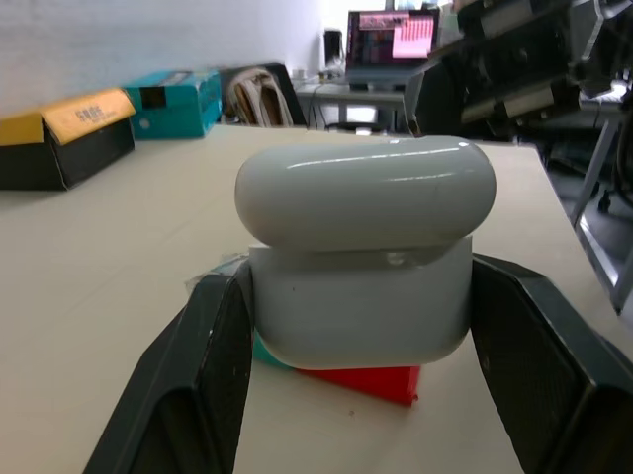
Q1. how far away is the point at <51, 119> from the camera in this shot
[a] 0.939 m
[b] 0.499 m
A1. [b] 0.499 m

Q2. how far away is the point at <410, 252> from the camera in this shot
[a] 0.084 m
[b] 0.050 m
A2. [a] 0.084 m

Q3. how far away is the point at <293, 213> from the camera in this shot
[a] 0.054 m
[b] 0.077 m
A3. [b] 0.077 m

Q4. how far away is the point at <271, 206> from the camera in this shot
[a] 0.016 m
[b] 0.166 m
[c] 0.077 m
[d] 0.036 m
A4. [c] 0.077 m

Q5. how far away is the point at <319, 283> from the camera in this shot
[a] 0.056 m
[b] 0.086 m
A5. [b] 0.086 m

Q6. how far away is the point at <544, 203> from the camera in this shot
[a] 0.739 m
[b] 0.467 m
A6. [b] 0.467 m

